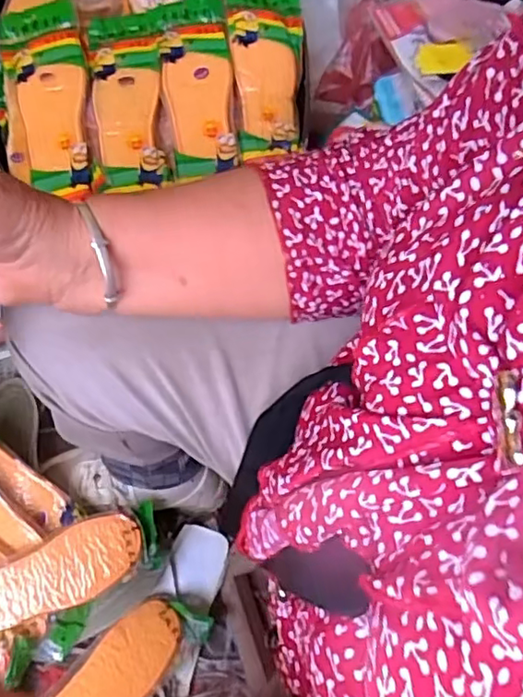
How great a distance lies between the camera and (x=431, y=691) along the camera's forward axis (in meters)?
0.194

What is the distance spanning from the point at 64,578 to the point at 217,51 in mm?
576

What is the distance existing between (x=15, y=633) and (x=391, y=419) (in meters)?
0.545

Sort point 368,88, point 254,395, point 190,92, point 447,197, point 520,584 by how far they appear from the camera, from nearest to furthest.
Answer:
point 520,584
point 447,197
point 254,395
point 190,92
point 368,88

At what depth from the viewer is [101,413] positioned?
0.421m

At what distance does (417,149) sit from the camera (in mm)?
308

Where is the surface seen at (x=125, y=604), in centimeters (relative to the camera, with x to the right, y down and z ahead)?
(-15.4, 28.0, 67.4)

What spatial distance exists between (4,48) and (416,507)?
64.9cm

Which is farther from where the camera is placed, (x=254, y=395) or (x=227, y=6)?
(x=227, y=6)

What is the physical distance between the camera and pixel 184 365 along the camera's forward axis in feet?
1.270

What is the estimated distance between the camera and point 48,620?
0.623 metres

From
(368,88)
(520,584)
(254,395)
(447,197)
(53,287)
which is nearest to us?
(520,584)

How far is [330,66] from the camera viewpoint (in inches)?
35.91

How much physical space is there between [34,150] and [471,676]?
59.2cm

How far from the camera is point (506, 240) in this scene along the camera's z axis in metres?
0.206

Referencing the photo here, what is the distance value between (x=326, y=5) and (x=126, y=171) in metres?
0.618

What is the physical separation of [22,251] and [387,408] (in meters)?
0.194

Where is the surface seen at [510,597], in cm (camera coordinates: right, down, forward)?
(6.4, 6.4, 16.9)

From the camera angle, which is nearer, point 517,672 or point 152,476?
point 517,672

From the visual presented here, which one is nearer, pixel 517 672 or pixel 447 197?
pixel 517 672

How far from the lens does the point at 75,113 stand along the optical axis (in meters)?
0.592

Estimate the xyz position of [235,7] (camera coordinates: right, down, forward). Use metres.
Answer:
(-0.030, -0.381, 0.637)

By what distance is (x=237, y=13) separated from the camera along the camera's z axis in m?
0.636
